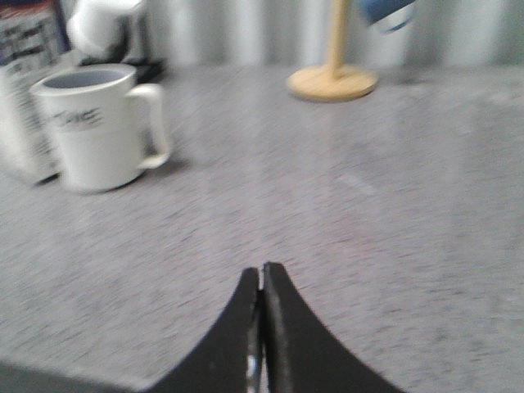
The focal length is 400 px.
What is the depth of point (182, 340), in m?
0.231
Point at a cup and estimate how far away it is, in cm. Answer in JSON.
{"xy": [88, 108], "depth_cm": 33.9}
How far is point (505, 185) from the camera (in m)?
0.360
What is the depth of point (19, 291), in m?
0.271
